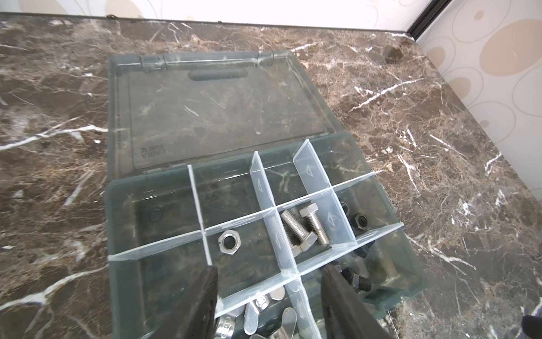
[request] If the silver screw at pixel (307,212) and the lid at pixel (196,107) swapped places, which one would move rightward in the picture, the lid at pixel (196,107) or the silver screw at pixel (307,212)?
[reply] The lid.
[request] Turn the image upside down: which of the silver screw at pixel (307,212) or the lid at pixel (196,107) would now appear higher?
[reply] The silver screw.
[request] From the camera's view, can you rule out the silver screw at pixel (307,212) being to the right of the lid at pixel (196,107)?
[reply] No.
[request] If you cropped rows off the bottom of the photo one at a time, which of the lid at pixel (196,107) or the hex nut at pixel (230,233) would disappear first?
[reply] The hex nut.
